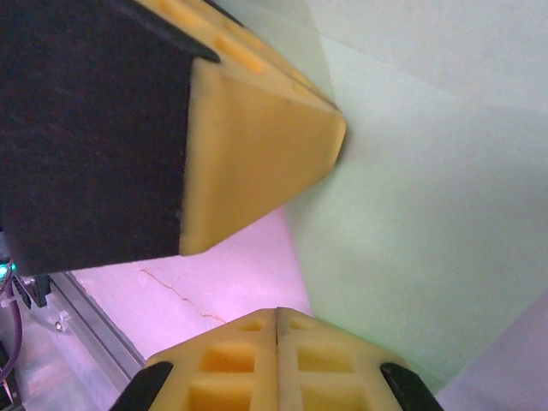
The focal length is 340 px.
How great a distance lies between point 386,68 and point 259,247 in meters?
0.063

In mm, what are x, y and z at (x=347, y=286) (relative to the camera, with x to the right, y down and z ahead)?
(20, 21, 89)

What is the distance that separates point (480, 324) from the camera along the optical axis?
0.228 feet

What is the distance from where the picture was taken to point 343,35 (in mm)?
72

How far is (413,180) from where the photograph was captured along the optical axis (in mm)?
71

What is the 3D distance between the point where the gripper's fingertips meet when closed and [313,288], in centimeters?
1.5

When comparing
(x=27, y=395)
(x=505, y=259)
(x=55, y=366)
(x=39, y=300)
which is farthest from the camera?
(x=27, y=395)

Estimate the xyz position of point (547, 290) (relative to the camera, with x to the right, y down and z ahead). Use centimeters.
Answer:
(5.0, 1.5, 6.1)

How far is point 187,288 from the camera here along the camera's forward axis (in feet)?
0.468

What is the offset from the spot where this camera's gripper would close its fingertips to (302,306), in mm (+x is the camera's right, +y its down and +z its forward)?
(8, -3, 8)

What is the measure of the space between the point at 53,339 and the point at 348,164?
374mm

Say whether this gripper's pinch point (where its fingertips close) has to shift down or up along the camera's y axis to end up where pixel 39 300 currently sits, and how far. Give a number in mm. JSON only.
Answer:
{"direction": "down", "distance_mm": 52}

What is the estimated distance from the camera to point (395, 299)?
8.1 cm

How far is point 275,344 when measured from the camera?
7.0 cm

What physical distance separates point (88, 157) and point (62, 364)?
0.385m

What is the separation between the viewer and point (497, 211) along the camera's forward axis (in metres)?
0.062

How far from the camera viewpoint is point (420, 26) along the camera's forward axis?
6.2 centimetres

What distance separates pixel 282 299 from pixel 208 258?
36 mm

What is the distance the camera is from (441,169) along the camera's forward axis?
67 millimetres

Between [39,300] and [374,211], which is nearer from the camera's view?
[374,211]

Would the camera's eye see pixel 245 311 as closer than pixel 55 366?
Yes

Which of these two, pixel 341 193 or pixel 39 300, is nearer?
pixel 341 193

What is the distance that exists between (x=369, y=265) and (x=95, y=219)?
0.201ft

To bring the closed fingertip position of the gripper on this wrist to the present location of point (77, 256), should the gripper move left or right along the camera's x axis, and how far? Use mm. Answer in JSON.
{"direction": "left", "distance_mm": 35}

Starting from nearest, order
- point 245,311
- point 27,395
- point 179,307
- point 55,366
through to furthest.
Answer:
point 245,311 < point 179,307 < point 55,366 < point 27,395

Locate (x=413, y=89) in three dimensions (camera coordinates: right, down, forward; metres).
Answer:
(0.028, -0.023, 0.066)

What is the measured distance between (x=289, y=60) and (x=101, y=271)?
0.179m
